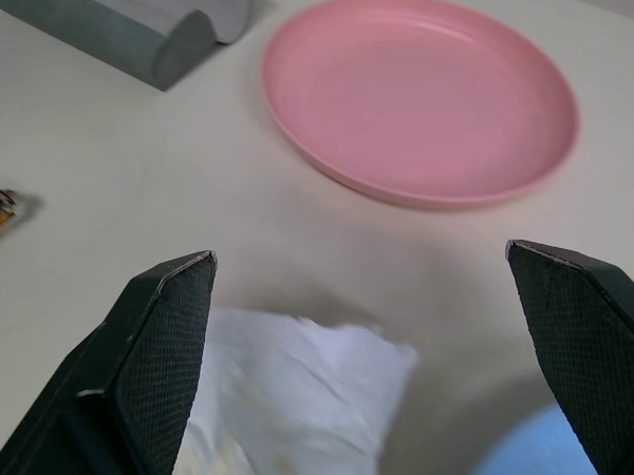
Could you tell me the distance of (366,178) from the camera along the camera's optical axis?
0.758ft

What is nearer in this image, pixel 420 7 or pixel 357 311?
pixel 357 311

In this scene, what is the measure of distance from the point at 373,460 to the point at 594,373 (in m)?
0.076

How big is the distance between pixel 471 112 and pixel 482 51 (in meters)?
0.059

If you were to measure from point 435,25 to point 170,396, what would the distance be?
1.052ft

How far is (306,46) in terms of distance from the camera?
0.930ft

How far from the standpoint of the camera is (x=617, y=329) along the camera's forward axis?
0.210ft

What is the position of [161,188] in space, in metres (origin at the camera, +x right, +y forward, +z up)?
(-0.083, 0.222, 0.026)

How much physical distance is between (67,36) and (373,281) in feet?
0.843

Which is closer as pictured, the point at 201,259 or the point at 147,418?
the point at 147,418

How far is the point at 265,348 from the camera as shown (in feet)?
0.453

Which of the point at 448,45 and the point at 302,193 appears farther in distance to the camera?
the point at 448,45

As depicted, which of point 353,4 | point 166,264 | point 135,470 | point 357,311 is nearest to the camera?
point 135,470

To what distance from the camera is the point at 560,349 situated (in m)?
0.080

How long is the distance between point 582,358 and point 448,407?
0.299ft

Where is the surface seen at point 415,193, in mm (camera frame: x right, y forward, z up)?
(54, 226, 24)

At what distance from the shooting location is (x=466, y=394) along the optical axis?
0.514 ft

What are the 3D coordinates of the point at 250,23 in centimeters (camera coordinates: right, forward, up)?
(-5.1, 32.1, 16.6)

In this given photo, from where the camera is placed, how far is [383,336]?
0.181 meters

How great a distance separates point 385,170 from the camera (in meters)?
0.236

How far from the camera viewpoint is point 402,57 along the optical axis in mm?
305

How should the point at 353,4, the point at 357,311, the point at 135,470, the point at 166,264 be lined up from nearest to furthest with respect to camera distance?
the point at 135,470 < the point at 166,264 < the point at 357,311 < the point at 353,4

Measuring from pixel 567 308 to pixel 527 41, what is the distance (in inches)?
11.04
